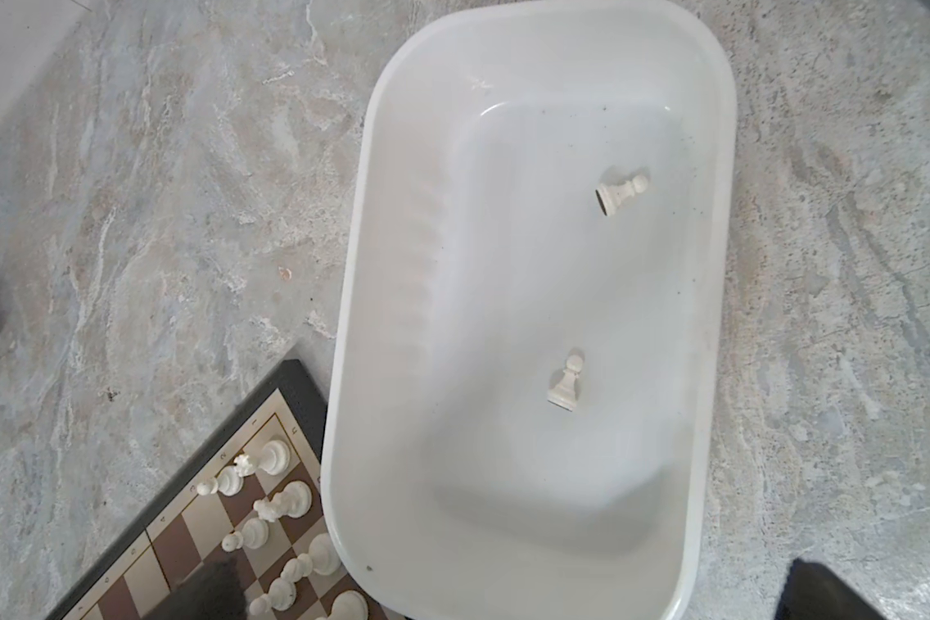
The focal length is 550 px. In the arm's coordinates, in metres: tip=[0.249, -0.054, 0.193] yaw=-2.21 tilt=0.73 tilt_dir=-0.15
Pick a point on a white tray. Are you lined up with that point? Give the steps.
White tray: pixel (512, 513)
Spot straight below the gripper: (653, 453)
Gap right in the picture ≈ -0.072 m
Gap up in the picture ≈ -0.031 m
Picture right, in the arm's axes = (cos(yaw), sin(yaw)) = (cos(-2.21), sin(-2.21)) = (-0.597, -0.803)
Picture up, in the arm's axes = (-sin(yaw), cos(yaw)) = (0.803, -0.597)
Move = gap right × picture right + gap up × picture up = -0.072 × (-0.597, -0.803) + (-0.031) × (0.803, -0.597) = (0.018, 0.076) m
Goal = tip + move = (0.249, -0.054) + (0.018, 0.076) = (0.267, 0.022) m
Length of the move = √(0.018² + 0.076²) = 0.078 m
Lined up (within 0.02 m)? 0.078 ≥ 0.02, so no
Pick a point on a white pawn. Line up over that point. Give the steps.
White pawn: pixel (349, 612)
Spot straight below the gripper: (653, 453)
Gap right in the picture ≈ -0.158 m
Gap up in the picture ≈ -0.080 m
Picture right, in the arm's axes = (cos(yaw), sin(yaw)) = (cos(-2.21), sin(-2.21)) = (-0.597, -0.803)
Picture up, in the arm's axes = (-sin(yaw), cos(yaw)) = (0.803, -0.597)
Move = gap right × picture right + gap up × picture up = -0.158 × (-0.597, -0.803) + (-0.080) × (0.803, -0.597) = (0.030, 0.175) m
Goal = tip + move = (0.249, -0.054) + (0.030, 0.175) = (0.279, 0.121) m
Length of the move = √(0.030² + 0.175²) = 0.178 m
Lined up before moving (within 0.02 m)? 0.178 ≥ 0.02, so no
